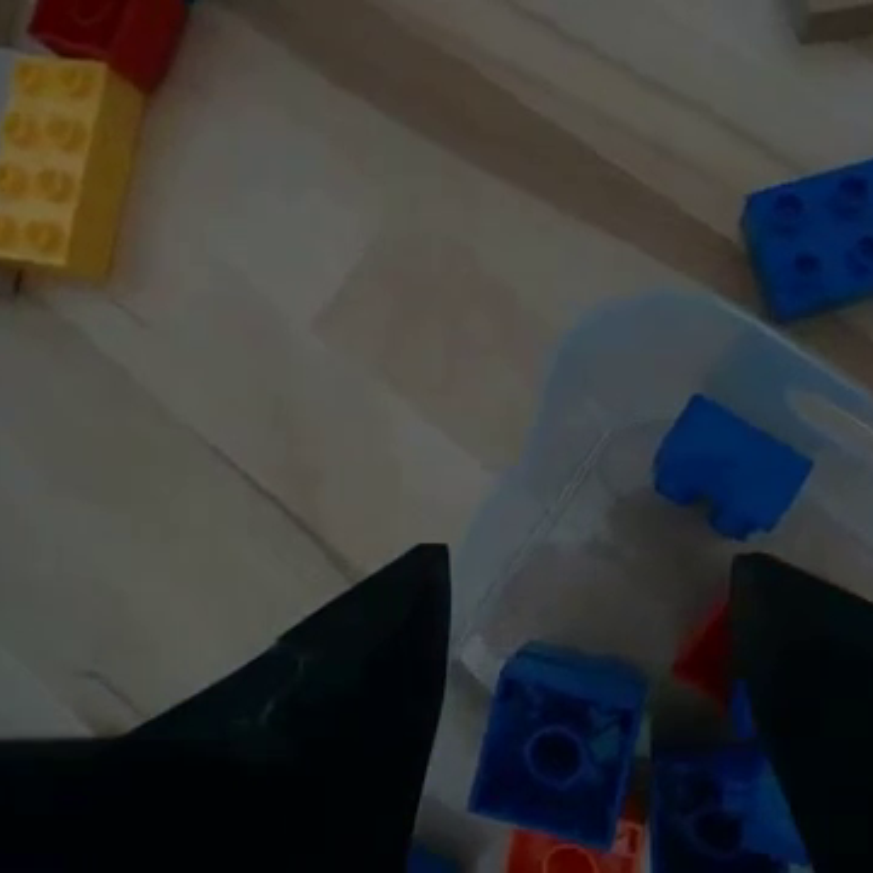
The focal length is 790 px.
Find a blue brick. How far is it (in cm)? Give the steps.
Pixel: (563, 723)
Edge pixels: (489, 726), (632, 762)
Size in the image = √((632 − 489)² + (762 − 726)²) = 147 px
Real size ≈ 3.2 cm
Depth = focal length × real size ÷ size in the image = 790 × 3.2 ÷ 147 = 17.2 cm
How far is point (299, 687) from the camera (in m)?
0.065
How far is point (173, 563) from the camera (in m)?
0.239
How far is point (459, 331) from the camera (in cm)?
23.2
